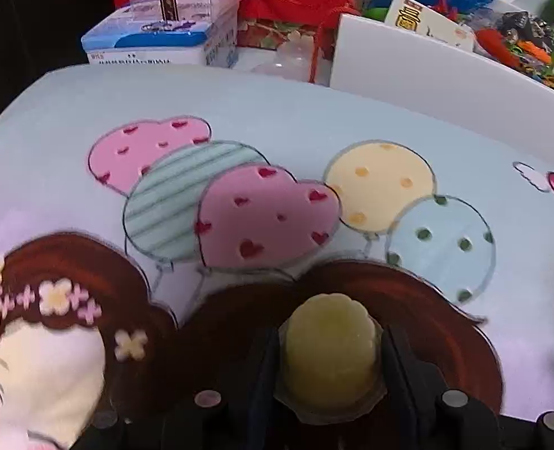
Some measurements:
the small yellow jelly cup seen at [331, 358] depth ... 91 millimeters
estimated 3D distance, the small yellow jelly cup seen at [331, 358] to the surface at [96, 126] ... 191 millimeters
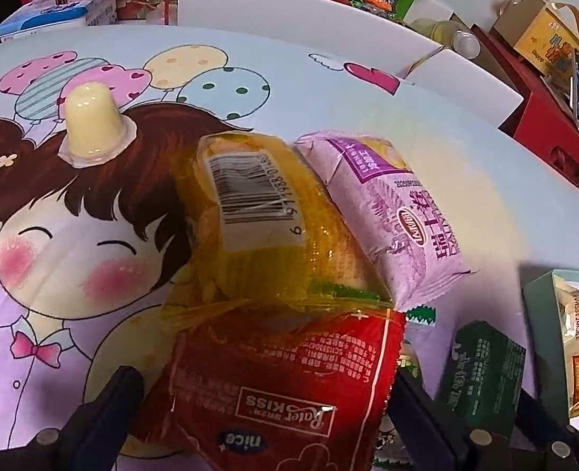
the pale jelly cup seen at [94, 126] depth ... 142 millimeters
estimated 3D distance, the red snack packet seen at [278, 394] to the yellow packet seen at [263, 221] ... 49 millimeters
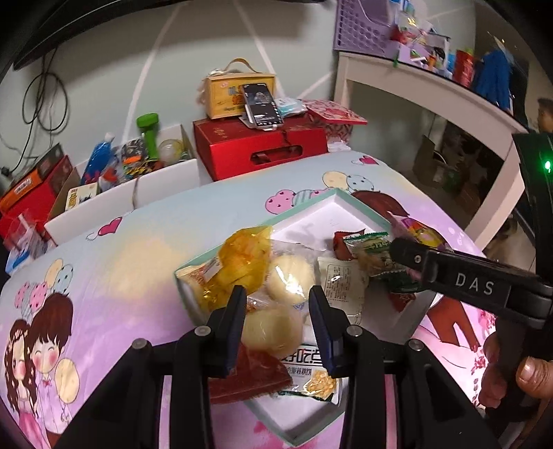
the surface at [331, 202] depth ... 362 millimeters
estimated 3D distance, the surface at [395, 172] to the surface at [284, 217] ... 347 millimeters
